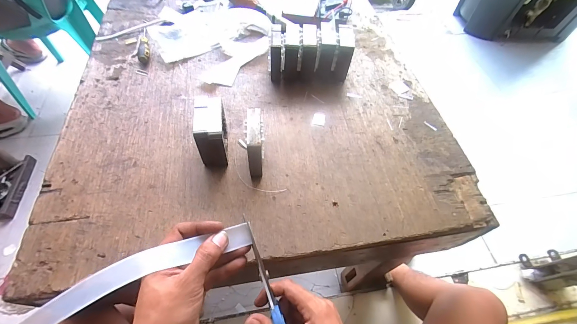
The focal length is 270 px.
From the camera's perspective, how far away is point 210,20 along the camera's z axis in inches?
24.37

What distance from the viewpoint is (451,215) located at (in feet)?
1.277

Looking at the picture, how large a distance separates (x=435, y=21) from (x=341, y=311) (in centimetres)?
223.3

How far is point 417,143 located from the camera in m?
0.459

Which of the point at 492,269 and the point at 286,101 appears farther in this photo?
the point at 492,269

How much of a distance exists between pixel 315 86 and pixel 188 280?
40.4cm

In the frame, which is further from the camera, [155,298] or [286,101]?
[286,101]

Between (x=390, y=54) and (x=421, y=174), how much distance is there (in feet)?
1.031

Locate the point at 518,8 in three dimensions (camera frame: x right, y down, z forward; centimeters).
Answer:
(151.4, -101.4, 177.6)

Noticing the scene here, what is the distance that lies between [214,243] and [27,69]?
71.91 inches

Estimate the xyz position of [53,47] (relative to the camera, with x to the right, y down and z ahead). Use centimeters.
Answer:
(-124.0, -60.6, 142.6)

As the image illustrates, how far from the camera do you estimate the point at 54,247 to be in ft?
1.102

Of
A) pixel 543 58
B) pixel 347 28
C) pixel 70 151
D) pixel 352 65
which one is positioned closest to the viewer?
pixel 70 151

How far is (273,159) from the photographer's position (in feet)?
1.393

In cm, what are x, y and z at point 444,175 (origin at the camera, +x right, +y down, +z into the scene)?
(24.7, 2.1, 42.6)

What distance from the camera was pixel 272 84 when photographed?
51.9 centimetres

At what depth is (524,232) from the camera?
1328mm

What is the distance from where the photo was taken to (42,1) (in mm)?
910

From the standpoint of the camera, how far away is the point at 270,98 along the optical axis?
0.499 meters

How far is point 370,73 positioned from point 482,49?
1902 mm

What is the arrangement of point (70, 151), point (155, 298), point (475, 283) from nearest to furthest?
point (155, 298) → point (70, 151) → point (475, 283)

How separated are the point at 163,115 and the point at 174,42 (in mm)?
191

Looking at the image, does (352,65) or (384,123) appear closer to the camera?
(384,123)
